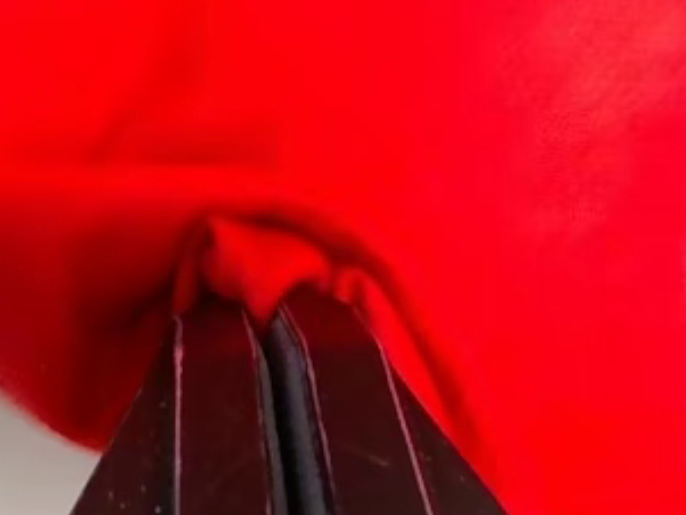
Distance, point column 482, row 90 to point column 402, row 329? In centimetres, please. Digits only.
3.1
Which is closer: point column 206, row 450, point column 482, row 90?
point column 206, row 450
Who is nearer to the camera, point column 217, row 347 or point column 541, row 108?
point column 217, row 347
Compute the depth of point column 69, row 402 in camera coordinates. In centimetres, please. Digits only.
9.4
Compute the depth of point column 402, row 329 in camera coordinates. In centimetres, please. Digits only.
9.9
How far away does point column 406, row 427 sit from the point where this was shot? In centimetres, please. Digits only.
7.1
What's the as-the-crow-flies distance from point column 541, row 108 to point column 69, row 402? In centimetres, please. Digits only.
6.4
